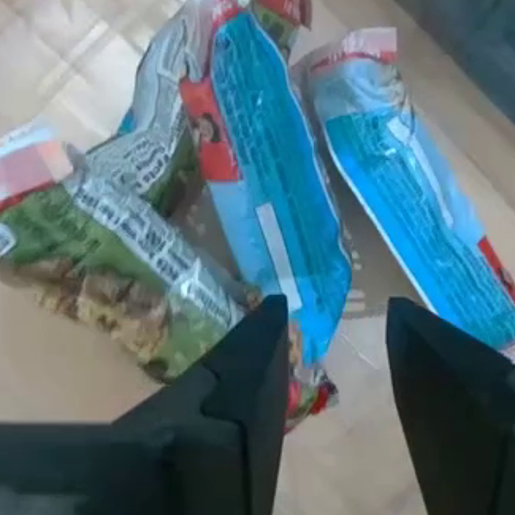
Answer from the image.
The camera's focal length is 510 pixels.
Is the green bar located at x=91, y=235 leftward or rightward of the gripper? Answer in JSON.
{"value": "left"}
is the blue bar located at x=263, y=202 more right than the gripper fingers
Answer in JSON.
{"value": false}
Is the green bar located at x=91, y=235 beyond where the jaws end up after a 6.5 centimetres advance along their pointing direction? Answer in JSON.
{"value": false}
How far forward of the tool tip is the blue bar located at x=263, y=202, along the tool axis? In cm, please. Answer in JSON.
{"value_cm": 4.9}
